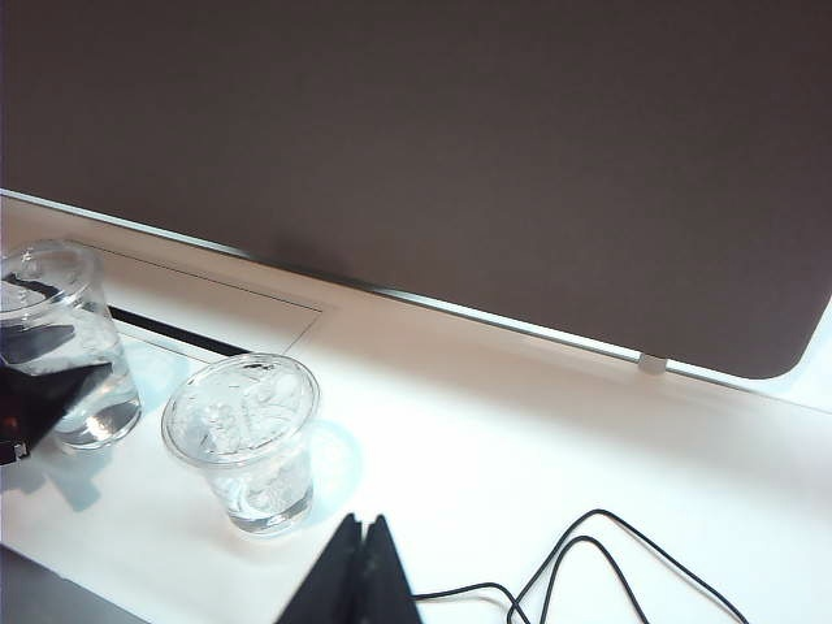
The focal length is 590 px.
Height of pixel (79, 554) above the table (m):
0.000
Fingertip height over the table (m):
0.291
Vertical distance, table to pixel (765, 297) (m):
0.107
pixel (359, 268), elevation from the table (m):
0.038
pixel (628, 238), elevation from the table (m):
0.135
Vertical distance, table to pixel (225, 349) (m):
0.000
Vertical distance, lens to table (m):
0.379
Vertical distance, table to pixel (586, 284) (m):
0.083
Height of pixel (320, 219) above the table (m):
0.089
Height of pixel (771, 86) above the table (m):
0.258
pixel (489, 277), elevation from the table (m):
0.065
